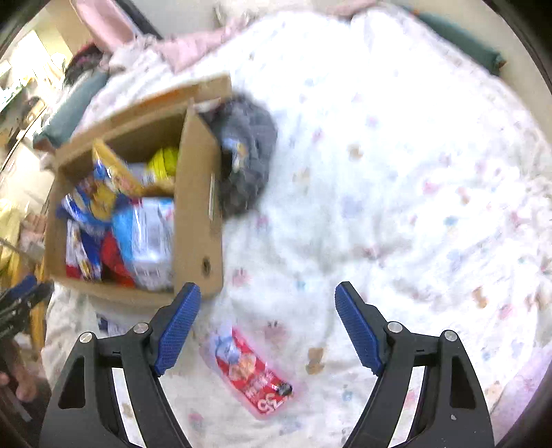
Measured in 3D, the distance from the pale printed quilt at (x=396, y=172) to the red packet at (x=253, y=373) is 10.8 inches.
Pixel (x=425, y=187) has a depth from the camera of 8.1 inches.
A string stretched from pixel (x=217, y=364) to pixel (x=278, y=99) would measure 16.1 inches.
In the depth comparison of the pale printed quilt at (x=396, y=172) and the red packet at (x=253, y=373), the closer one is the red packet.
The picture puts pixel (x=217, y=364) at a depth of 7.3 inches.
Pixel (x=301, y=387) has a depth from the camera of 6.2 inches.
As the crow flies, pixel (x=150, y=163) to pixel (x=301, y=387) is 11.0 inches.
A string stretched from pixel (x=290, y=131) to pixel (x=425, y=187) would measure 8.0 inches.
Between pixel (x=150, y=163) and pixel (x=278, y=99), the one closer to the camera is pixel (x=150, y=163).
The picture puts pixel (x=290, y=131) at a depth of 11.3 inches.
